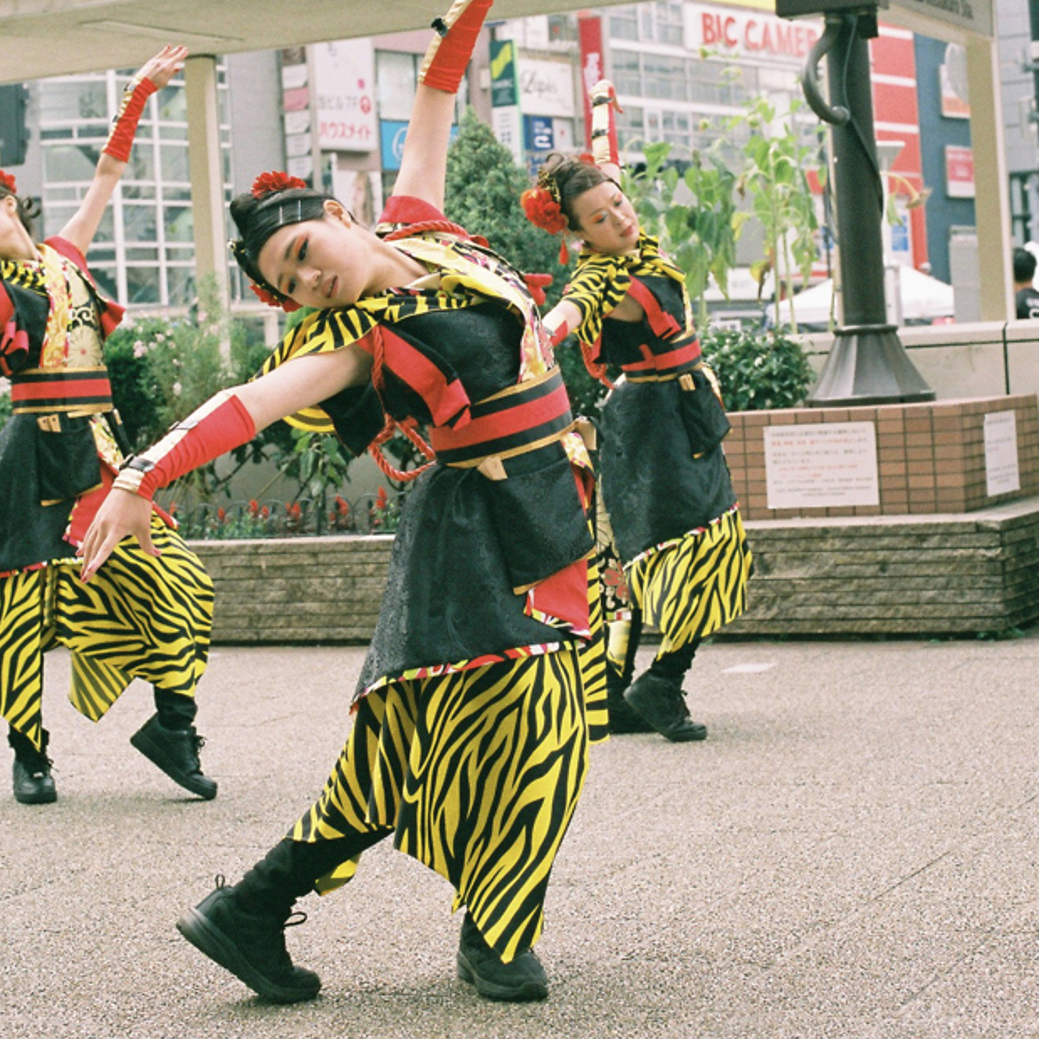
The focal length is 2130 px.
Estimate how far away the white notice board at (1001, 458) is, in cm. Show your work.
Endpoints: (998, 412), (1003, 493)
True size ≈ 36.0 cm
Size in the image = √((1003 - 998)² + (493 - 412)²) = 81 px
Depth = focal length × true size / size in the image = 2130 × 36.0 / 81 = 946.7 cm
